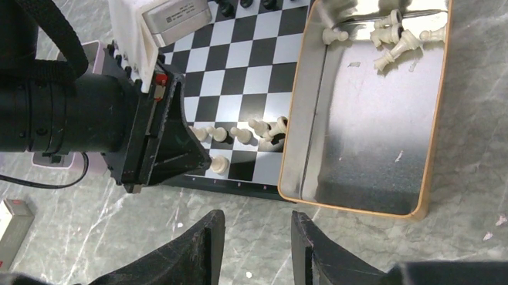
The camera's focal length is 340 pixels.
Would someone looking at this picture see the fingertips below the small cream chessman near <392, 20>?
yes
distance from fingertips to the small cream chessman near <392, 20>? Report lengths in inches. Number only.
9.9
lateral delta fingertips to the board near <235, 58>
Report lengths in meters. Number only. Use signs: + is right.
-0.035
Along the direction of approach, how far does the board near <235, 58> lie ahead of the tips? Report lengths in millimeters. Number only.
270
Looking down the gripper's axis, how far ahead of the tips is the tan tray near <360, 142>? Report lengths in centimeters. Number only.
14.3
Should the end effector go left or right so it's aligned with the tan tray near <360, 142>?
right
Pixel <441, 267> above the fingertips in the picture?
no
